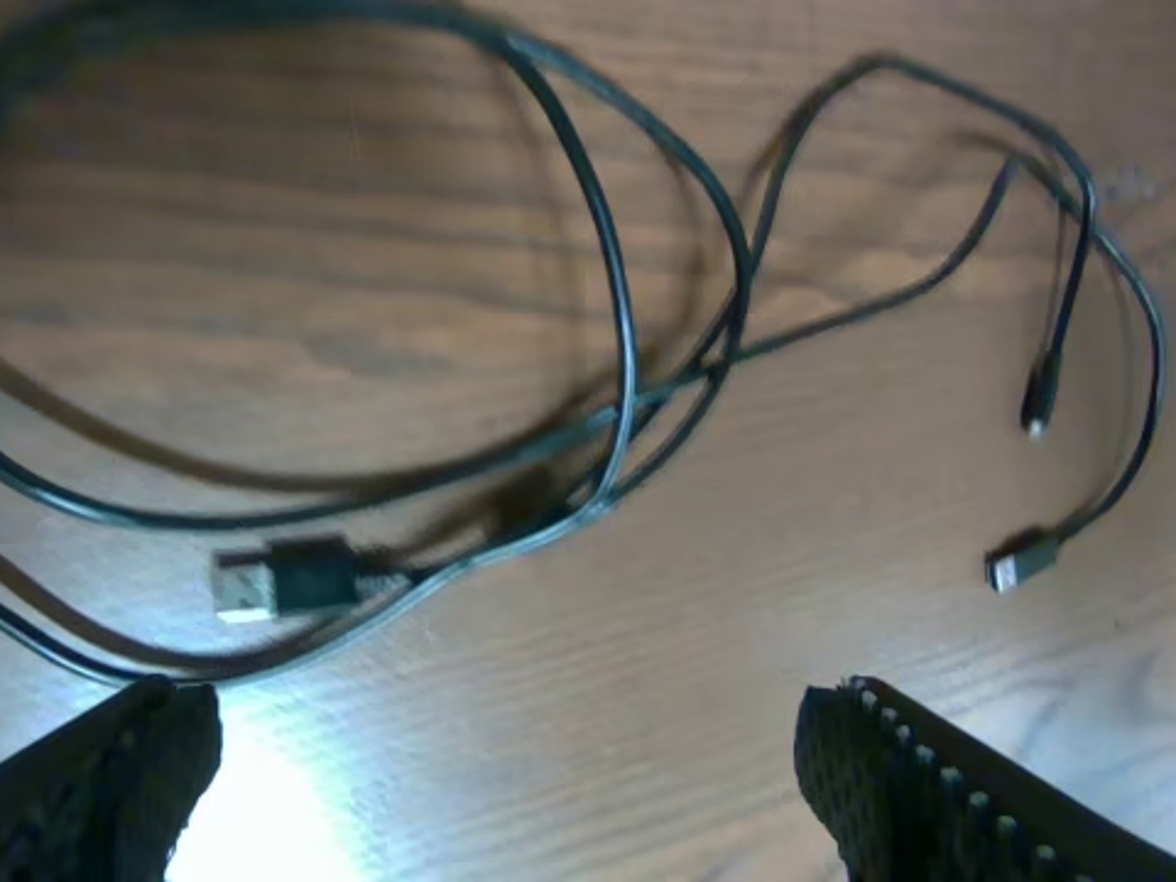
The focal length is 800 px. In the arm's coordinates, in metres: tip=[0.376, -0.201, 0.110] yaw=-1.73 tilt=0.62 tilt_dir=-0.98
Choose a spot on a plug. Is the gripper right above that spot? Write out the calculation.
Plug: pixel (1027, 554)
Where the gripper would land: (293, 557)
Gap right in the picture ≈ 0.301 m
Gap up in the picture ≈ -0.022 m
Picture right, in the arm's axes = (cos(yaw), sin(yaw)) = (cos(-1.73), sin(-1.73)) = (-0.159, -0.987)
Picture up, in the arm's axes = (-sin(yaw), cos(yaw)) = (0.987, -0.159)
Move = gap right × picture right + gap up × picture up = 0.301 × (-0.159, -0.987) + (-0.022) × (0.987, -0.159) = (-0.070, -0.294) m
Goal = tip + move = (0.376, -0.201) + (-0.070, -0.294) = (0.306, -0.495) m
Distance to move = √((-0.070)² + (-0.294)²) = 0.302 m
Lined up (within 0.02 m)? 0.302 ≥ 0.02, so no
